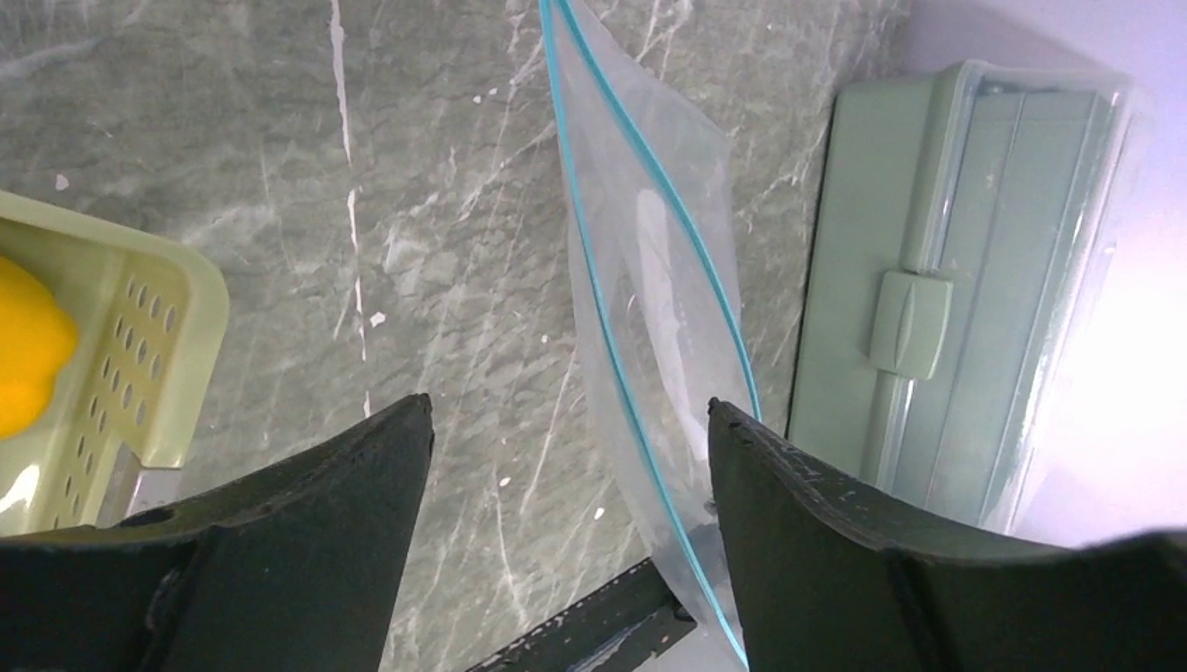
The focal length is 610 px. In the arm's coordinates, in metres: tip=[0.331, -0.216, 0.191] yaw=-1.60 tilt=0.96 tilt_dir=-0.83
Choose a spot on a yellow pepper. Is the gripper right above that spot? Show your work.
Yellow pepper: pixel (38, 329)
Going straight down, the gripper lands at: (296, 298)
Error right in the image: about -0.088 m
Error up in the image: about 0.010 m (measured parallel to the ground, though from here the point appears below the landing spot)
Image right, in the arm's axes = (cos(yaw), sin(yaw)) = (cos(-1.60), sin(-1.60)) = (-0.029, -1.000)
Image up, in the arm's axes = (-sin(yaw), cos(yaw)) = (1.000, -0.029)
Move = error right * image right + error up * image up = -0.088 * (-0.029, -1.000) + 0.010 * (1.000, -0.029) = (0.013, 0.088) m
Goal = tip + move = (0.331, -0.216) + (0.013, 0.088) = (0.344, -0.128) m
Length of the move = sqrt(0.013^2 + 0.088^2) = 0.089 m
Lined up (within 0.02 m)? 0.089 >= 0.02, so no
